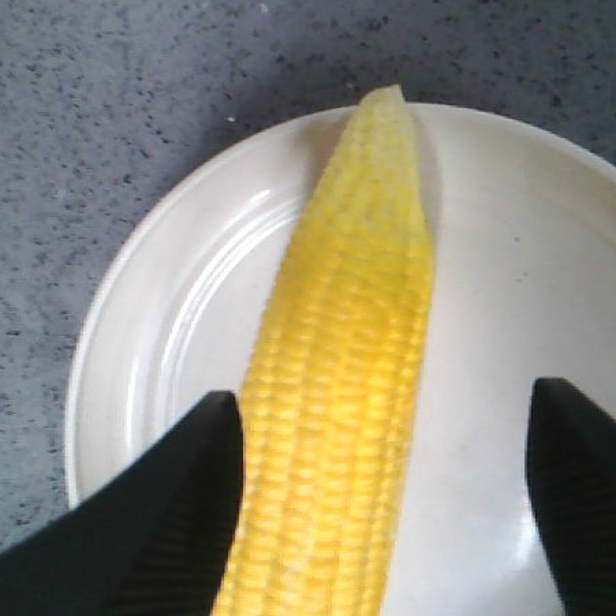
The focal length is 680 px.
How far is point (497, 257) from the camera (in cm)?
18.7
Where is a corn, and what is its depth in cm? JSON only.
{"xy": [331, 384], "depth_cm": 15.9}
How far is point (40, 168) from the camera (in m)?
0.23
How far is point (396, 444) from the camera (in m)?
0.17
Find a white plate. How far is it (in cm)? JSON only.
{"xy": [572, 277], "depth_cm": 17.8}
